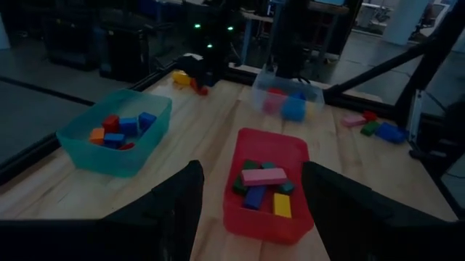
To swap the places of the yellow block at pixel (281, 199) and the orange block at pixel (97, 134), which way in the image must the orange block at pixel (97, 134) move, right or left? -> right
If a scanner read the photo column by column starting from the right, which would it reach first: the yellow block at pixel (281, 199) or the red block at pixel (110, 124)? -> the yellow block
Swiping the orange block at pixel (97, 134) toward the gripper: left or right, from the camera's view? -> right
